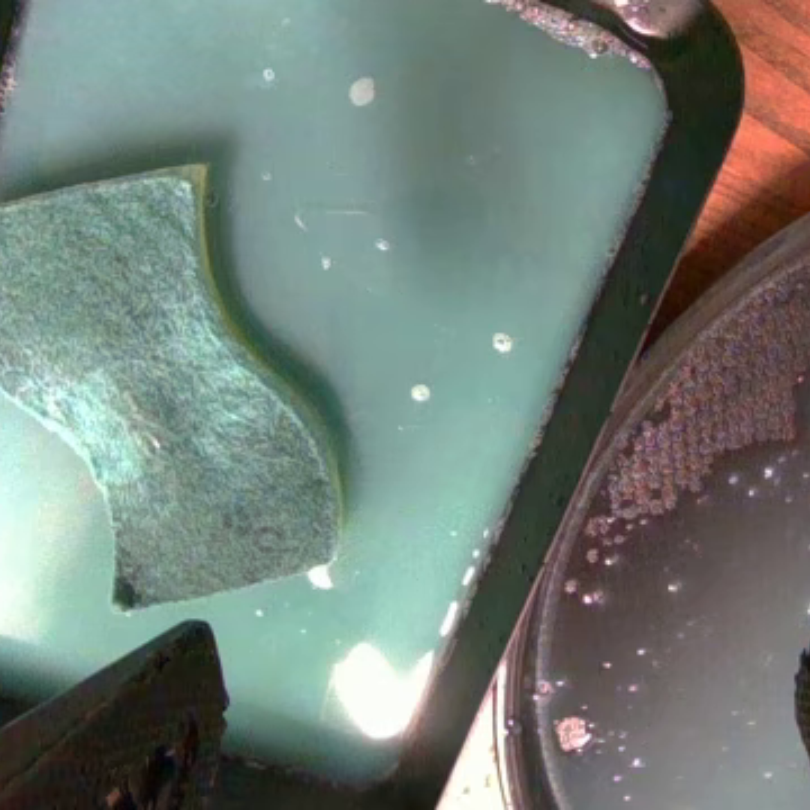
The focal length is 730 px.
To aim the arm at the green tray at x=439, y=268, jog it 20 millimetres to the left and 13 millimetres up.
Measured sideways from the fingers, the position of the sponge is 99 millimetres to the left.
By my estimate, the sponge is 194 millimetres from the camera.
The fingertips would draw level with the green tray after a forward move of 141 millimetres.
